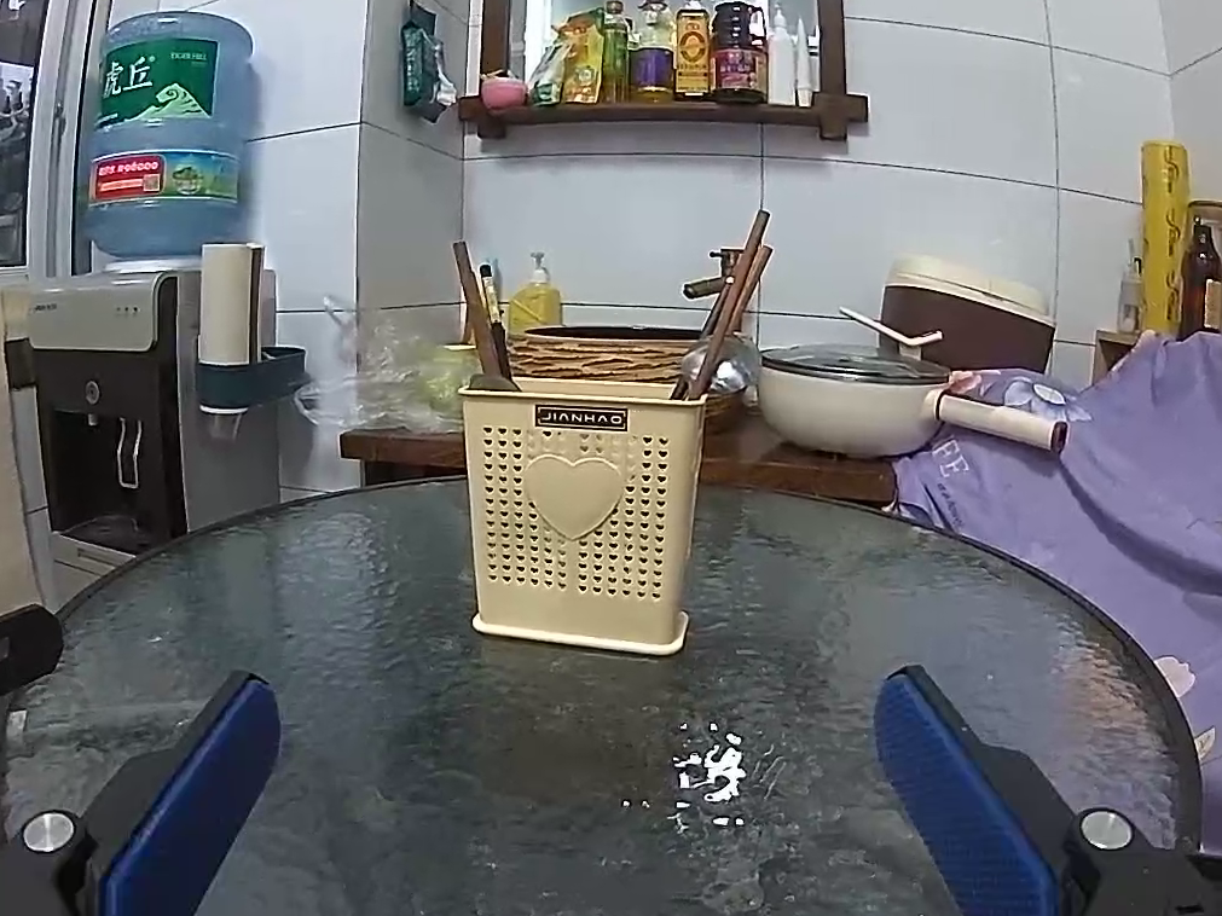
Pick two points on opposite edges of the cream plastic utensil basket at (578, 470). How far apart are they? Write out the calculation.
Real size ≈ 13.3 cm
Opposite edges: (470, 506), (692, 521)
Size in the image = √((692 − 470)² + (521 − 506)²) = 223 px
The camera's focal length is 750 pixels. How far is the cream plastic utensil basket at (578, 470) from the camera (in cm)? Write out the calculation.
Depth = focal length × real size ÷ size in the image = 750 × 13.3 ÷ 223 = 44.7 cm
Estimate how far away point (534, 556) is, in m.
0.45
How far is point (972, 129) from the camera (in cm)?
117.0
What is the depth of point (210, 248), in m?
0.90
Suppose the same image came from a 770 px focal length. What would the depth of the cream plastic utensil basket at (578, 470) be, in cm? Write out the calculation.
Depth = focal length × real size ÷ size in the image = 770 × 13.3 ÷ 223 = 45.9 cm
